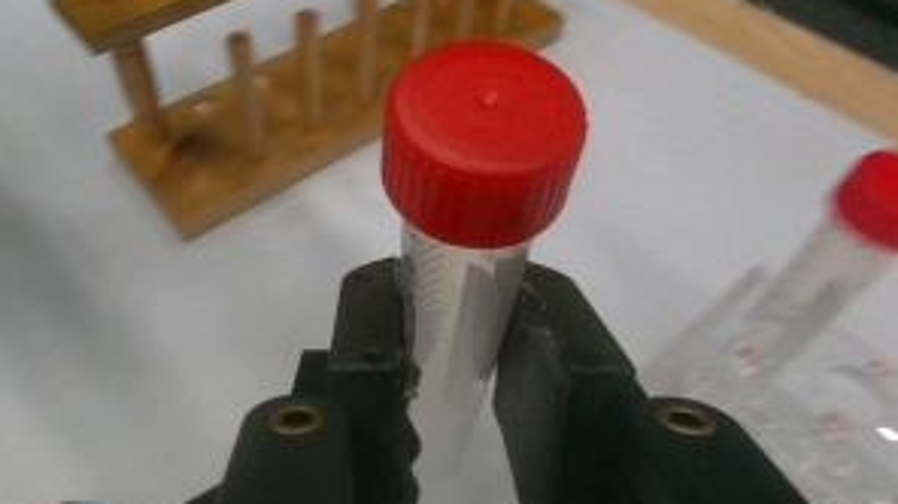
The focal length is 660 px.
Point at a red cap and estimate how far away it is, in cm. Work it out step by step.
Pixel: (483, 110)
Endpoints: (473, 247), (492, 45)
Size in pixels = √((492 - 473)² + (247 - 45)²) = 203 px
Physical size ≈ 1.9 cm
Distance from the camera = focal length · physical size / size in pixels = 660 · 1.9 / 203 = 6.2 cm
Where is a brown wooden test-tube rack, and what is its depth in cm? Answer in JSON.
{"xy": [216, 150], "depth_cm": 29.1}
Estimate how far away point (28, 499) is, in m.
0.215
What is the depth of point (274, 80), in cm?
31.8
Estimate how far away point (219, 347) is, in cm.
25.1
